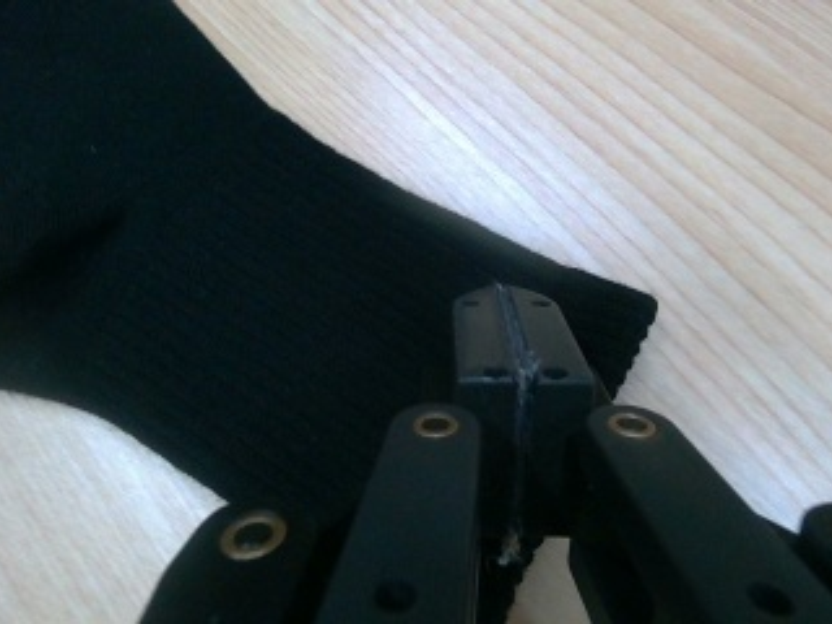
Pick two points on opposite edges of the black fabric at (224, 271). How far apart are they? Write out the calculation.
Real size ≈ 7.0 cm
Endpoints: (148, 442), (290, 124)
Size in the image = √((290 - 148)² + (442 - 124)²) = 348 px
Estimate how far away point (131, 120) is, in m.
0.120
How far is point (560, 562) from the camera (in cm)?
9.3
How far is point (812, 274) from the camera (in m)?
0.124
